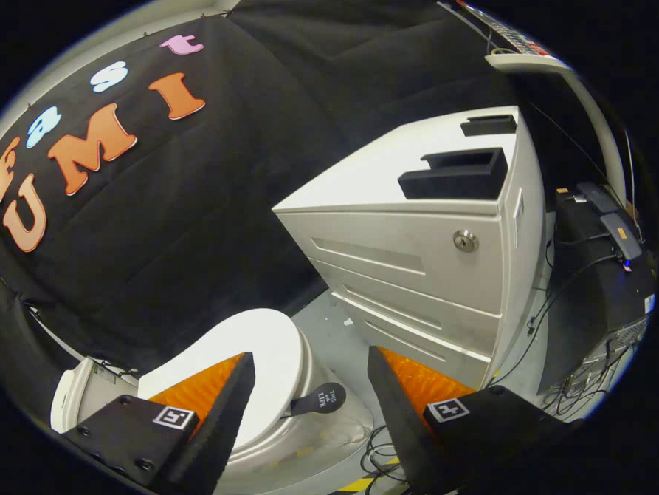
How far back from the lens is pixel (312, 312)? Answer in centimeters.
135.5 centimeters

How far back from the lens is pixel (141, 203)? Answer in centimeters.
81.3 centimeters

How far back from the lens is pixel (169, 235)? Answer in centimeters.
93.3 centimeters

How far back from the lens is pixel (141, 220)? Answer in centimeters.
83.4 centimeters

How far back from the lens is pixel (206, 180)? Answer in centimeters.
97.1 centimeters

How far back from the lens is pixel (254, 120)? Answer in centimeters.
100.9 centimeters

